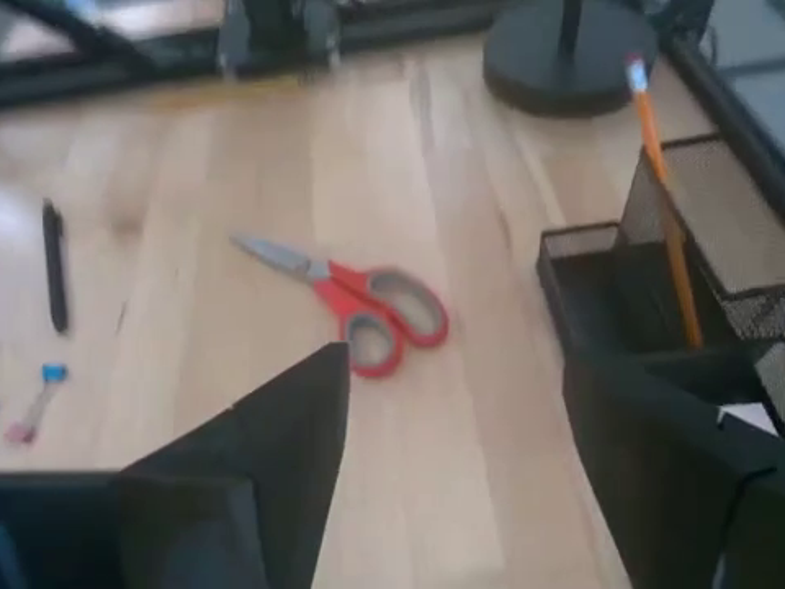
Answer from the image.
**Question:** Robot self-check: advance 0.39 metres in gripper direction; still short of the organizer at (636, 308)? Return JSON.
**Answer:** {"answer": false}

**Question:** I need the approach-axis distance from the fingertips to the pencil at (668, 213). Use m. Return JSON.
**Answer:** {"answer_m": 0.188}

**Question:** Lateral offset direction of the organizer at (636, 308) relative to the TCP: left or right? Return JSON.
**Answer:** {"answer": "right"}

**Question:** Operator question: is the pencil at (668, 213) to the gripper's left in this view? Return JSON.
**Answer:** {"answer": false}

